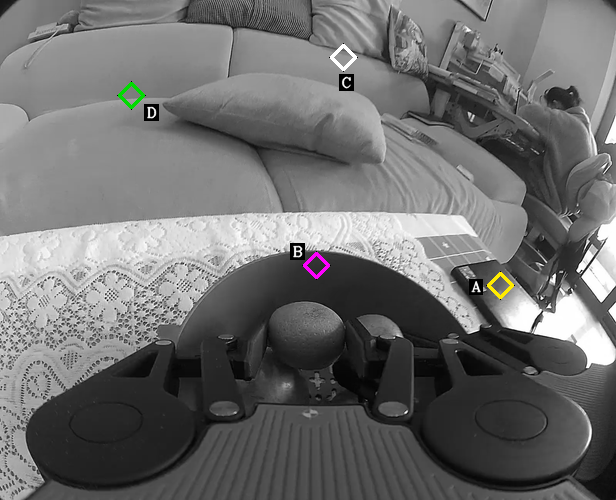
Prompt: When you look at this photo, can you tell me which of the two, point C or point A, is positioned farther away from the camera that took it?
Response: Point C.

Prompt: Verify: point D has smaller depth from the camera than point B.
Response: No.

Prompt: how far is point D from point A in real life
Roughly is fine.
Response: Roughly 110 cm.

